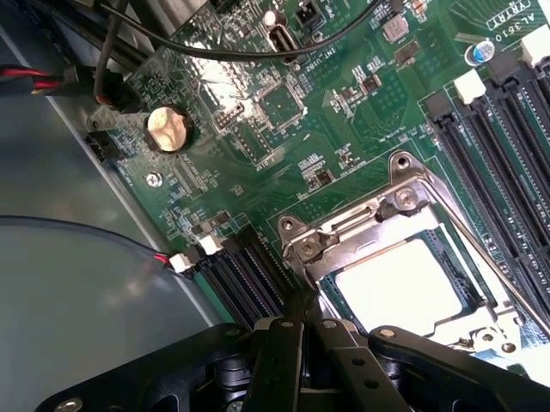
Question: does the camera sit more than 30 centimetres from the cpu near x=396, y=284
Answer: No.

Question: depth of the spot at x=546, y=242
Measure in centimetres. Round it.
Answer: It's 13 centimetres away.

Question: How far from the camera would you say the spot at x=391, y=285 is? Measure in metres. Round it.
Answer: The camera is 0.14 metres from the spot at x=391, y=285.

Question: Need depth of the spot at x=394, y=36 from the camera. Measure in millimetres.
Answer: That's 122 millimetres.

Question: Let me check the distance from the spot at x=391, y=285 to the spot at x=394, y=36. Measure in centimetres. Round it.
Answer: About 10 centimetres, straight-line.

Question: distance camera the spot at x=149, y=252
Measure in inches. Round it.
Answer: Maybe 7 inches.

